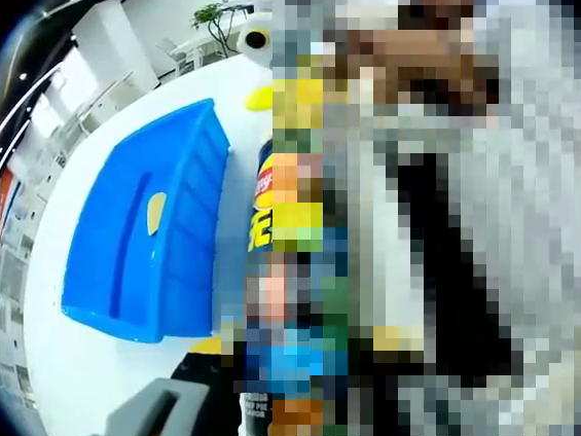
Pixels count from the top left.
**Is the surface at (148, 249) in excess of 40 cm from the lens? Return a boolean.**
false

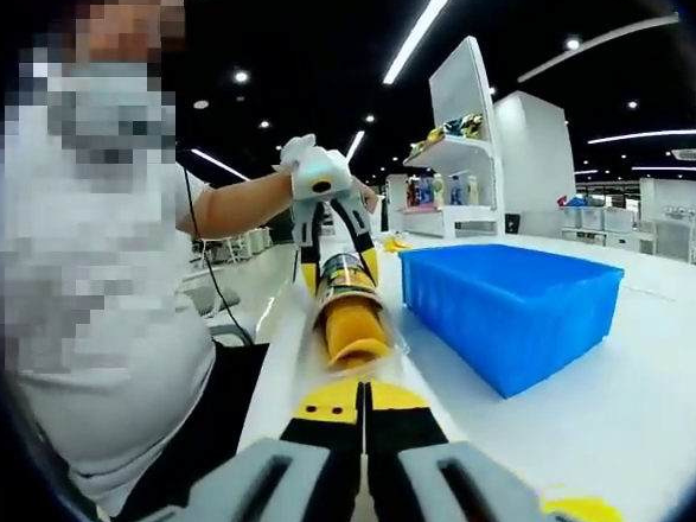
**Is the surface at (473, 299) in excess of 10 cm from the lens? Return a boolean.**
true

